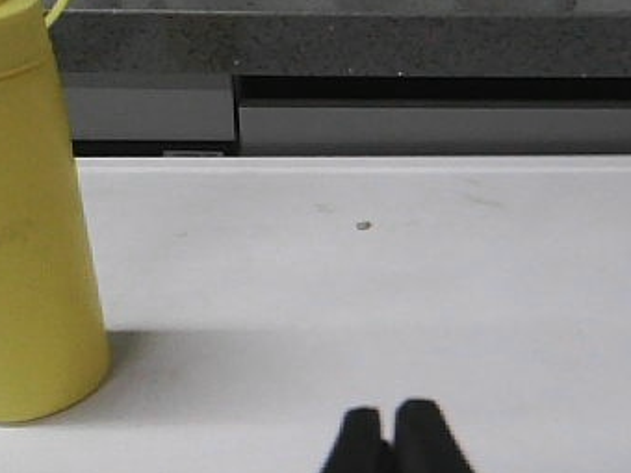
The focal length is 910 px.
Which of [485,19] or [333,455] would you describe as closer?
[333,455]

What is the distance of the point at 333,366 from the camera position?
405 mm

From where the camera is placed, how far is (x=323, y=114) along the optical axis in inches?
23.23

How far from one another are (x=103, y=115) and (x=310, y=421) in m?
0.30

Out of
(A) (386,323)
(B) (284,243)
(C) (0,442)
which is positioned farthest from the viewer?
(B) (284,243)

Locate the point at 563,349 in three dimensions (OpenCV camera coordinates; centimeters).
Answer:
(11.2, 5.1, 40.7)

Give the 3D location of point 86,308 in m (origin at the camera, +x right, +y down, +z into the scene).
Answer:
(-0.092, 0.029, 0.381)

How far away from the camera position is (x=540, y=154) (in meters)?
0.59

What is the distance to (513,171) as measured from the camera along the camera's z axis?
0.57m

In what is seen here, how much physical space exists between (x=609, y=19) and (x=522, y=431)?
0.913 feet

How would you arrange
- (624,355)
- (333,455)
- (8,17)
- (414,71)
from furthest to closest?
(414,71) → (624,355) → (8,17) → (333,455)

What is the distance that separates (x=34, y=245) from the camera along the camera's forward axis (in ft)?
1.14

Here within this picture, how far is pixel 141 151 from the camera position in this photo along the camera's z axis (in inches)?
24.10

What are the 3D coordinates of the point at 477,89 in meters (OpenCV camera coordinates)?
(0.105, -0.095, 0.583)

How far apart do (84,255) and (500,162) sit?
29.6 cm

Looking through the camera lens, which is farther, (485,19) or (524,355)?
(485,19)

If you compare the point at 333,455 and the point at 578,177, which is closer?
the point at 333,455

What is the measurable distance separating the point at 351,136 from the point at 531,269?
0.581ft

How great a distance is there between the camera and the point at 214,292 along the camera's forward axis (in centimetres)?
46.1

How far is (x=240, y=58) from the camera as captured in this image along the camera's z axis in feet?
1.83

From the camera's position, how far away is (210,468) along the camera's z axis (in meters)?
0.35

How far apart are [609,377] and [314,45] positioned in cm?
27.0

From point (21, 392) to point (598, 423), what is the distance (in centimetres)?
23.0
